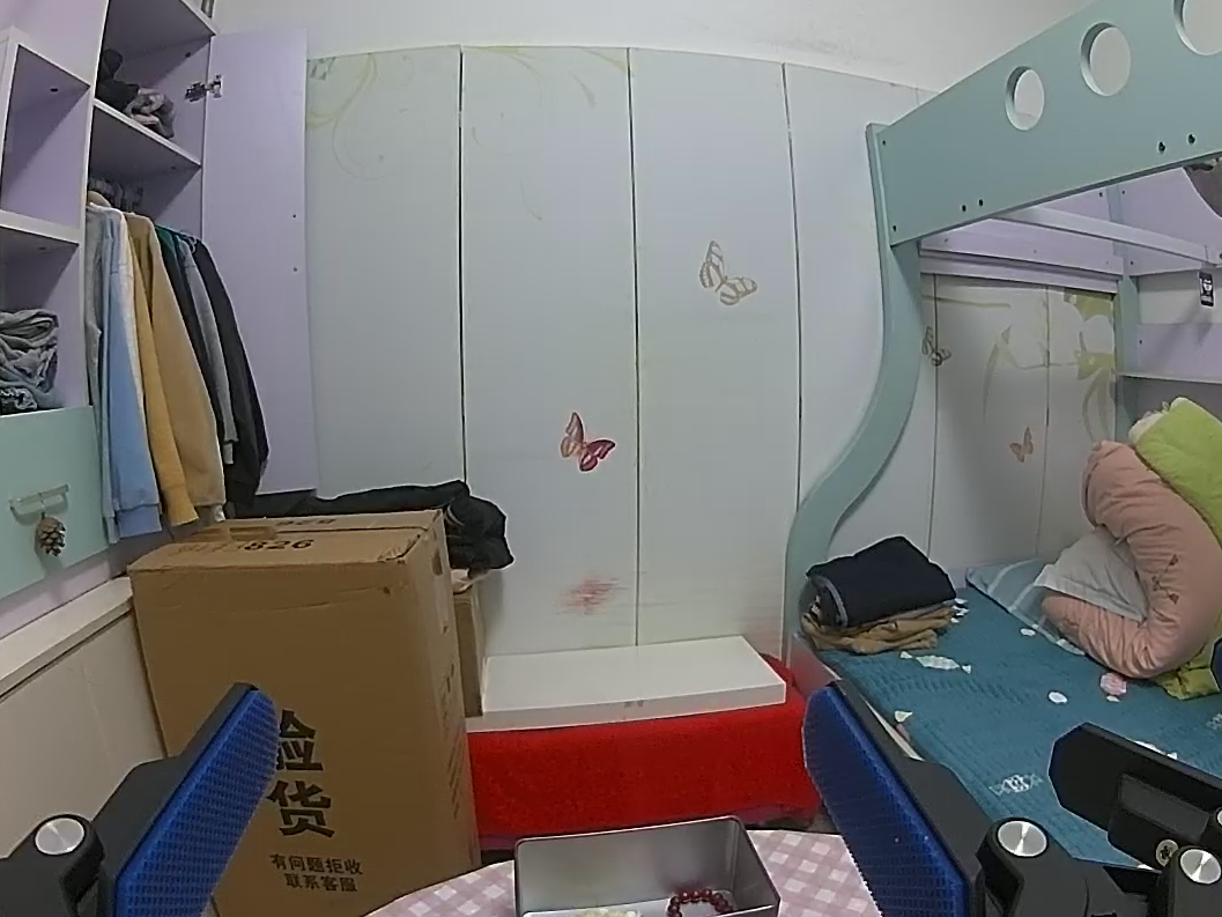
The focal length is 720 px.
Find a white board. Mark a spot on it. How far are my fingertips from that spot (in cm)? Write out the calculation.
Where the fingertips would meet: at (546, 683), depth ≈ 13.1 cm
White board: at (546, 146), depth ≈ 153.7 cm
Forward = object depth - fingertip depth = 153.7 - 13.1 = 140.6 cm
Right of the fingertips ≈ -0.3 cm
Down from the fingertips ≈ -85.4 cm
Total distance = sqrt(forward^2 + right^2 + down^2) = sqrt(140.6^2 + (-0.3)^2 + (-85.4)^2) = 164.5 cm
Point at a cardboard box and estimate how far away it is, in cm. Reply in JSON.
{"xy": [334, 616], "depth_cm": 92.4}
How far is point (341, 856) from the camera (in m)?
0.999
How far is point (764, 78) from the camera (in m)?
1.521
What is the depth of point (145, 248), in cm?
108.1
